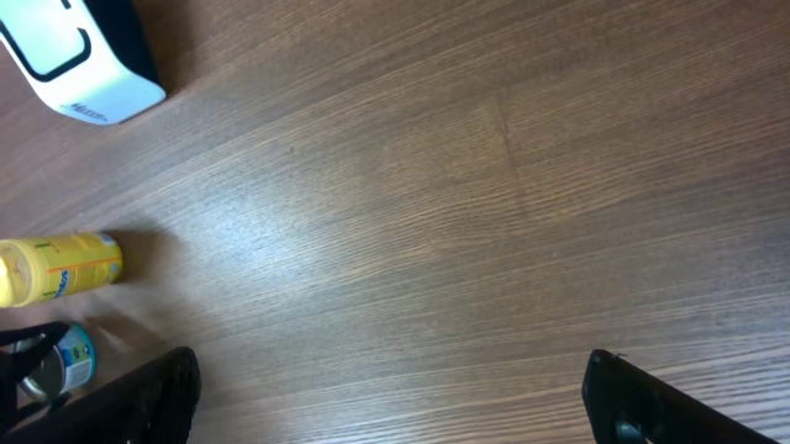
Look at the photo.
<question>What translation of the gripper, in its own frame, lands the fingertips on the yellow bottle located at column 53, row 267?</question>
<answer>left by 29.0 cm, down by 10.5 cm and forward by 21.8 cm</answer>
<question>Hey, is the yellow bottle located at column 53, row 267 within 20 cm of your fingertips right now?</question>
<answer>nope</answer>
